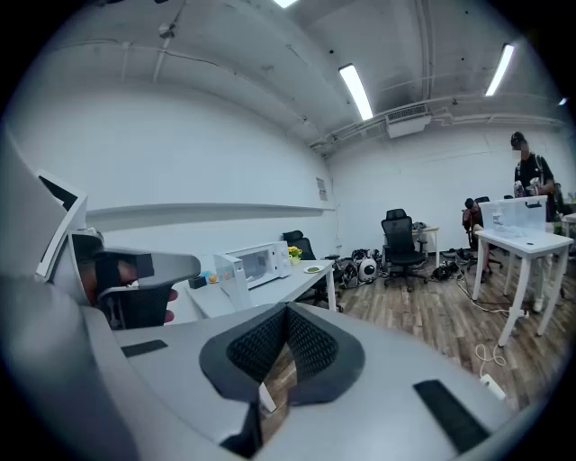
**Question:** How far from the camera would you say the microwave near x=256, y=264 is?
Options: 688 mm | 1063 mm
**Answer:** 1063 mm

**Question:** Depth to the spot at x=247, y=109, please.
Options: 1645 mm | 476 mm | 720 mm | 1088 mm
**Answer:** 1645 mm

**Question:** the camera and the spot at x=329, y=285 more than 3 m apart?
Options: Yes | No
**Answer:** No

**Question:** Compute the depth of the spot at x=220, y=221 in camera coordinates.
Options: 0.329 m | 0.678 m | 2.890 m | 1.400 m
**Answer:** 1.400 m

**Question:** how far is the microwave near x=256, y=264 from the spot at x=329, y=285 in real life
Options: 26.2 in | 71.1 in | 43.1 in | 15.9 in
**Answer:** 26.2 in

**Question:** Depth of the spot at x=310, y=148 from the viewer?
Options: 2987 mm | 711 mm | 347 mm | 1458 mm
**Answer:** 2987 mm

